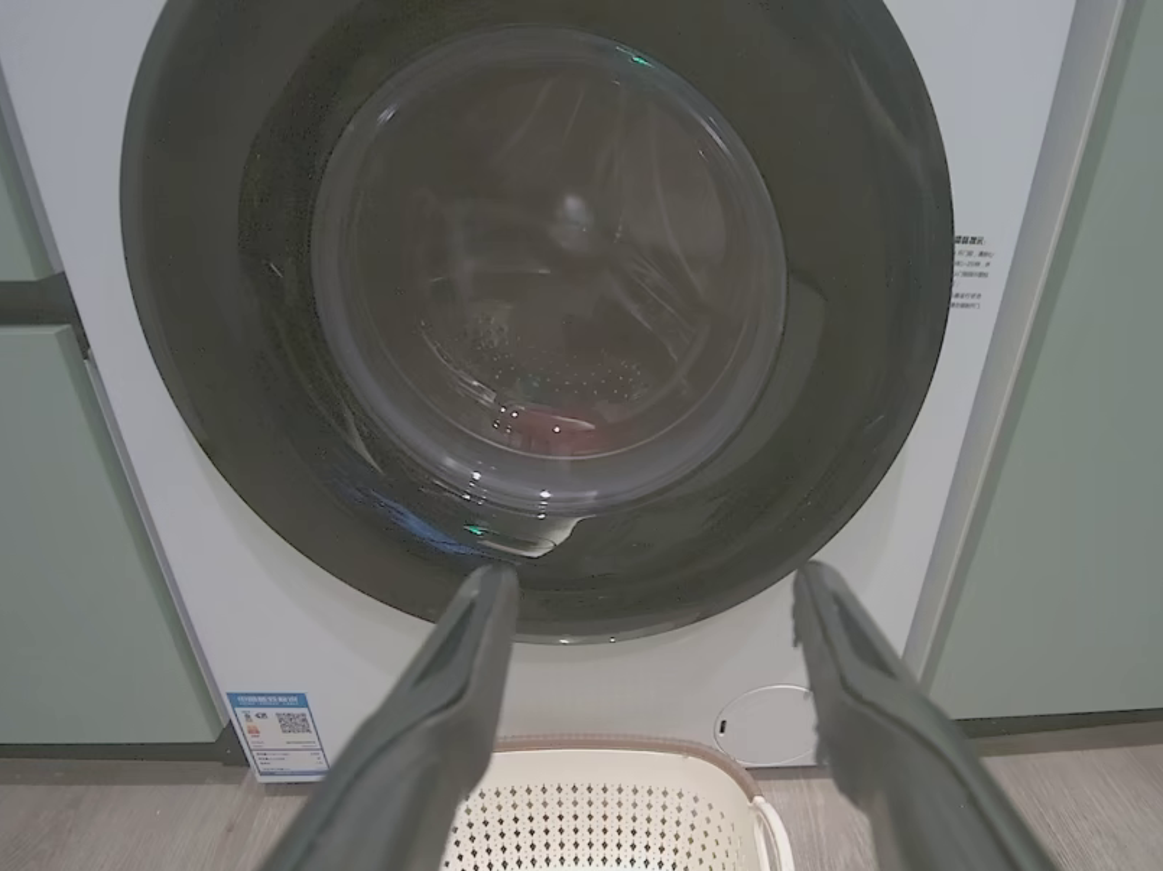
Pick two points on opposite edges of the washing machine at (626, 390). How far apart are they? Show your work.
True size ≈ 59.3 cm
Edges: (101, 390), (975, 390)
Apparent size = 975 - 101 = 874 px
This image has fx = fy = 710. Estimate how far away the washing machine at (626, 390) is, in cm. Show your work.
Depth = focal length · true size / apparent size = 710 · 59.3 / 874 = 48.2 cm
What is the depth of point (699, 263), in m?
0.460
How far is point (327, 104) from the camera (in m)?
0.383
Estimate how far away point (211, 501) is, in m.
0.504
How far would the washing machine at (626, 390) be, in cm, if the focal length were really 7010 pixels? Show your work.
Depth = focal length · true size / apparent size = 7010 · 59.3 / 874 = 475.6 cm
